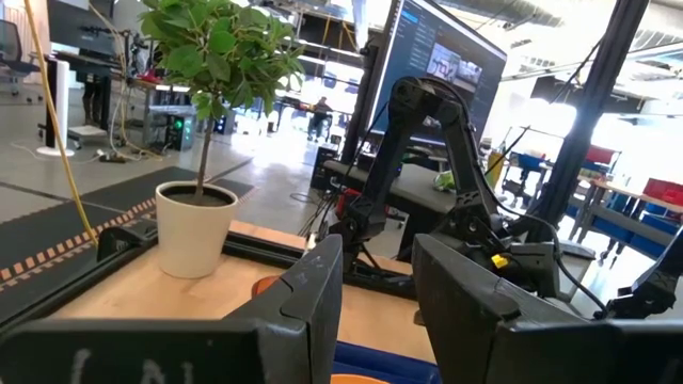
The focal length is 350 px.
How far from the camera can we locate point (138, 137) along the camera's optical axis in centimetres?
493.2

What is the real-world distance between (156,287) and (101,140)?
199.79 inches

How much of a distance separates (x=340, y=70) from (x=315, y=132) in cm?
112.7

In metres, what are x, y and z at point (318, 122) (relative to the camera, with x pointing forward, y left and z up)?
(5.964, 0.445, 1.265)

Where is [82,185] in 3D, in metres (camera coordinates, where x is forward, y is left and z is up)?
(3.195, 2.449, 0.097)

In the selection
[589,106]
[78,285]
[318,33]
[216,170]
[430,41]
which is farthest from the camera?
[318,33]

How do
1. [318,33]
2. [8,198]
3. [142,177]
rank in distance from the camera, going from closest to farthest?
[8,198]
[142,177]
[318,33]

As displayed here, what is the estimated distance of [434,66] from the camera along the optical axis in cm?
118.3

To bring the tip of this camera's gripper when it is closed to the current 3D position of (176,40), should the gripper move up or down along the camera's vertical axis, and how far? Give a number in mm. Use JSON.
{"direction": "up", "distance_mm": 237}

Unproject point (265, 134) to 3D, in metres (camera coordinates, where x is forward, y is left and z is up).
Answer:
(6.228, 1.428, 1.091)

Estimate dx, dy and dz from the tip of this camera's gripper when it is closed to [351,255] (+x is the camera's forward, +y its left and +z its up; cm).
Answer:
(61.6, -0.5, -10.7)

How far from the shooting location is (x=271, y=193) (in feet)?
14.569

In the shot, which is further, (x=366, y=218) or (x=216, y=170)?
(x=216, y=170)

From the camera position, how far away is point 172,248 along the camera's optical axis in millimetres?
587

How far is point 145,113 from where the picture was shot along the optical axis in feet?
16.199

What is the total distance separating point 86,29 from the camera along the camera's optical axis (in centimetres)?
421.6

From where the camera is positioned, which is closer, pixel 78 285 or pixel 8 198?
pixel 78 285

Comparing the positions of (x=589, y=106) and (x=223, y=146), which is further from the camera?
(x=223, y=146)

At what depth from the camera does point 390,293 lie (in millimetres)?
733

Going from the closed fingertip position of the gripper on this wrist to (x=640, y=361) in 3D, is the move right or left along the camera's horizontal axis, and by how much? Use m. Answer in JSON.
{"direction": "right", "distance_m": 0.020}

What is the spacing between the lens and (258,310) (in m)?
0.062

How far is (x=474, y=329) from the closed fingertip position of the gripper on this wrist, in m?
0.047

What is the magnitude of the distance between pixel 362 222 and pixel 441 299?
0.595 m

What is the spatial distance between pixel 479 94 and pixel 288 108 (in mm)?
5020

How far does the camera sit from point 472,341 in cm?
6.7

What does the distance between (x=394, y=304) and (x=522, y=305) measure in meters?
0.671

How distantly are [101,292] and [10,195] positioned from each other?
3077 mm
